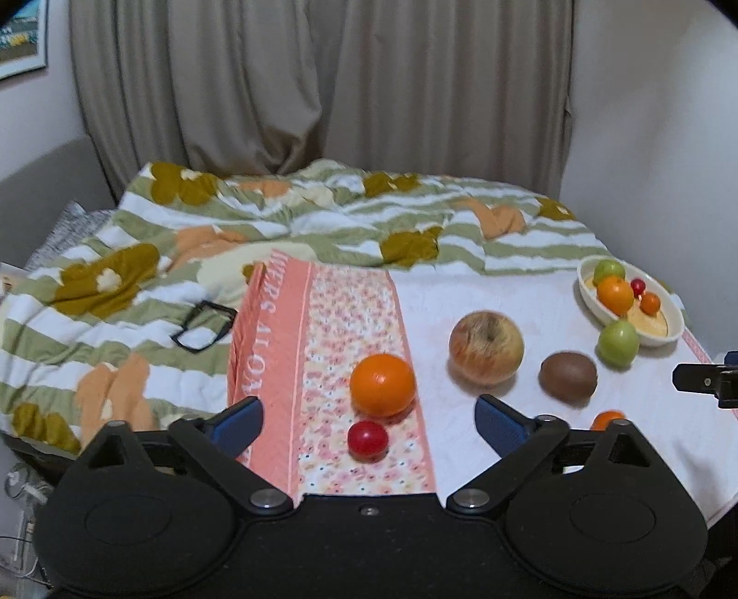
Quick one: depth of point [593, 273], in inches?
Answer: ~18.4 in.
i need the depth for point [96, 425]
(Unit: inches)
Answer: ~18.7 in.
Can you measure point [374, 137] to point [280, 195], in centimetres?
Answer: ~59.6 cm.
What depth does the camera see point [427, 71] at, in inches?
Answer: ~44.5 in.
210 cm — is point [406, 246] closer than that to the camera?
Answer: Yes.
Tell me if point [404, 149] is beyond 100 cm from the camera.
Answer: Yes.
